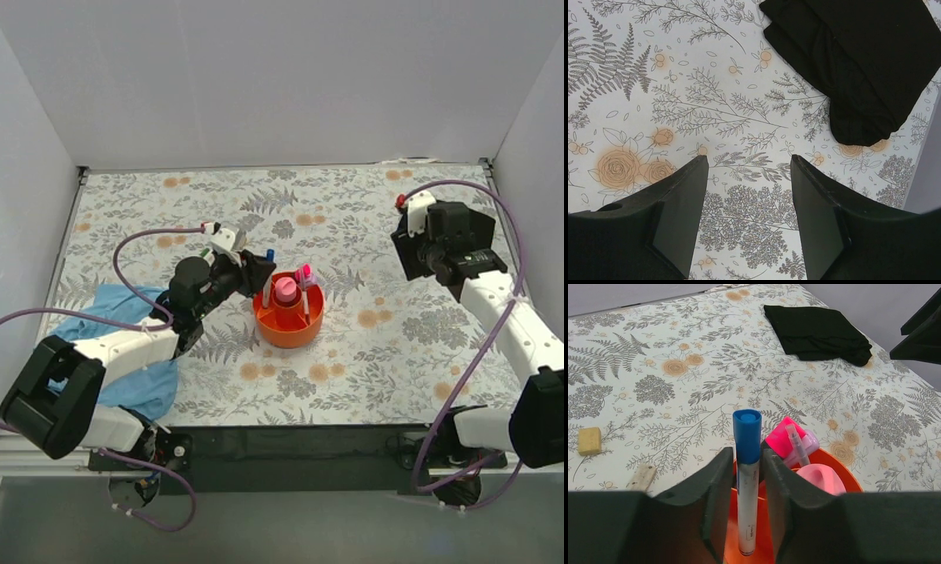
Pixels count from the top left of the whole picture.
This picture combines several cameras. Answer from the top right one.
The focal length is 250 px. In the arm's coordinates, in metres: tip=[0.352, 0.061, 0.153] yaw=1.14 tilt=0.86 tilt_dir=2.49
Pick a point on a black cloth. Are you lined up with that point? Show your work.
Black cloth: at (860, 42)
Spot straight below the gripper: (720, 140)
Error right in the picture ≈ 0.164 m
Error up in the picture ≈ 0.115 m
Picture right, in the arm's axes = (cos(yaw), sin(yaw)) = (cos(1.14), sin(1.14)) = (0.418, 0.909)
Picture up, in the arm's axes = (-sin(yaw), cos(yaw)) = (-0.909, 0.418)
Move = error right · picture right + error up · picture up = 0.164 · (0.418, 0.909) + 0.115 · (-0.909, 0.418) = (-0.036, 0.197) m
New position = tip + move = (0.352, 0.061) + (-0.036, 0.197) = (0.316, 0.258) m
Length of the move = √((-0.036)² + 0.197²) = 0.200 m
Lined up (within 0.02 m)? 0.200 ≥ 0.02, so no
